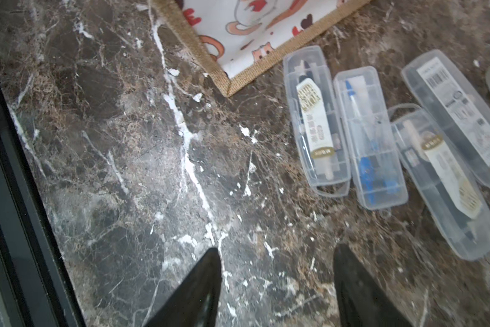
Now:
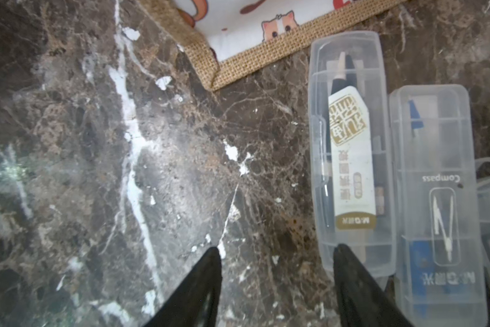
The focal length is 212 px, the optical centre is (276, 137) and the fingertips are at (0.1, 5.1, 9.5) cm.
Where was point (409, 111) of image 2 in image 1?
[345, 86]
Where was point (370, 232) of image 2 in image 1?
[332, 157]
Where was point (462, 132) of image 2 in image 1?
[378, 92]
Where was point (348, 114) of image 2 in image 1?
[309, 93]
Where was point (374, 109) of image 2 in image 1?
[324, 88]
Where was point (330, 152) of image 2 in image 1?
[302, 117]
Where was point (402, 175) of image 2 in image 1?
[346, 122]
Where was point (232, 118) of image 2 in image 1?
[242, 111]
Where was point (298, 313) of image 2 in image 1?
[301, 220]
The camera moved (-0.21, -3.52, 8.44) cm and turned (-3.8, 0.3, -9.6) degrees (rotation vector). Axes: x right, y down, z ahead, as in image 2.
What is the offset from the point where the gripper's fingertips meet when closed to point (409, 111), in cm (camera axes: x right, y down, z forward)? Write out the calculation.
Match in image 1: (345, 86)
Lens distortion: small
Without the rotation = (345, 86) rotated by (3.8, -0.3, 9.6) degrees = (354, 83)
Shift in x = 354 - 409 = -55 px
Pixels from centre = 354 - 276 = 78 px
Depth = (focal length × move right - pixels from centre × move ahead) / shift = (212 × (-0.21) - 78 × 8.44) / (-55) = (-44.52 - 658.32) / (-55) = -702.84 / (-55) = 12.8 cm
Right of the camera = (x - centre x) × depth / focal length = (409 - 276) × 12.8 / 212 = 8.0 cm
Down from the camera = (y - centre y) × depth / focal length = (111 - 137) × 12.8 / 212 = -1.6 cm
Offset = (right, down, depth) - fingertips = (8.0, -1.6, 12.8) - (0.1, 5.1, 9.5) = (7.9, -6.7, 3.3) cm
Between the fingers? no
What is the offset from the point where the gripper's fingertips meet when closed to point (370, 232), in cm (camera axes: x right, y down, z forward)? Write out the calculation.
Match in image 1: (332, 157)
Lens distortion: small
Without the rotation = (332, 157) rotated by (3.8, -0.3, 9.6) degrees = (328, 152)
Shift in y = 152 - 232 = -80 px
Pixels from centre = 152 - 137 = 15 px
Depth = (focal length × move down - pixels from centre × move ahead) / shift = (212 × (-3.52) - 15 × 8.44) / (-80) = (-746.24 - 126.6) / (-80) = -872.84 / (-80) = 10.9 cm
Right of the camera ≈ 4.9 cm
Down from the camera ≈ 4.6 cm
Offset = (right, down, depth) - fingertips = (4.9, 4.6, 10.9) - (0.1, 5.1, 9.5) = (4.8, -0.5, 1.4) cm
Between the fingers? maybe
